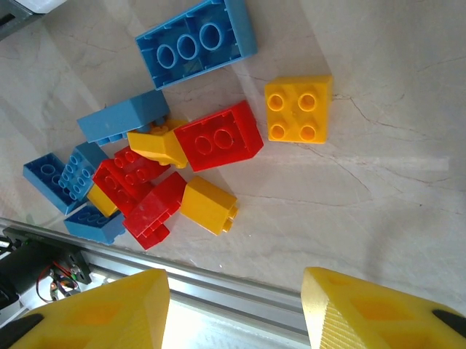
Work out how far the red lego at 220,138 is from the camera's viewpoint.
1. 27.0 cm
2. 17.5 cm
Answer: 2. 17.5 cm
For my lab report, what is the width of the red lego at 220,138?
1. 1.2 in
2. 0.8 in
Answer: 1. 1.2 in
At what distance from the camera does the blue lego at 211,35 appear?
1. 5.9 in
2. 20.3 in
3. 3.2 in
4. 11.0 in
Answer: 1. 5.9 in
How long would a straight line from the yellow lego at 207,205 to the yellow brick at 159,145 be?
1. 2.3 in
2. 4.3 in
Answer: 1. 2.3 in
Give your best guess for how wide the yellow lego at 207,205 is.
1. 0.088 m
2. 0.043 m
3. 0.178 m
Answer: 2. 0.043 m
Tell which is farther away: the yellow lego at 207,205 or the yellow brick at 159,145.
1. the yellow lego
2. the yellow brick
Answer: 1. the yellow lego
